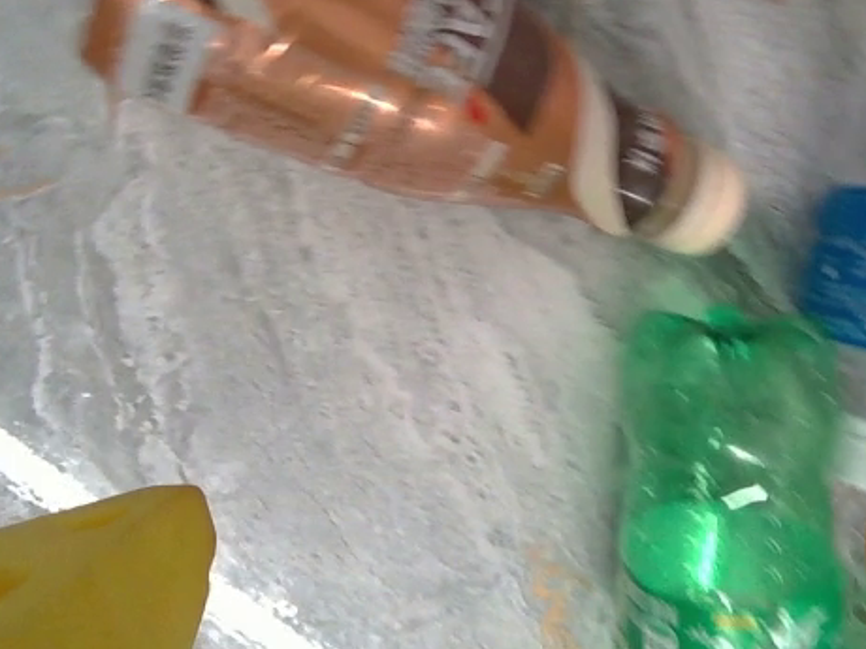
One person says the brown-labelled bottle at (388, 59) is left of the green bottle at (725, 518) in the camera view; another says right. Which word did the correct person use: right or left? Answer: Left.
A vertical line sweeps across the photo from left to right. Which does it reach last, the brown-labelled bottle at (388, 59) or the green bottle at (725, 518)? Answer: The green bottle.
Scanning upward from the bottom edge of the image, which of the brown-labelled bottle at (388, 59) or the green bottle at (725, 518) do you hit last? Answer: The brown-labelled bottle.
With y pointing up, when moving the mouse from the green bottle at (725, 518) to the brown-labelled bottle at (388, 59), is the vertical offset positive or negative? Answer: Positive.
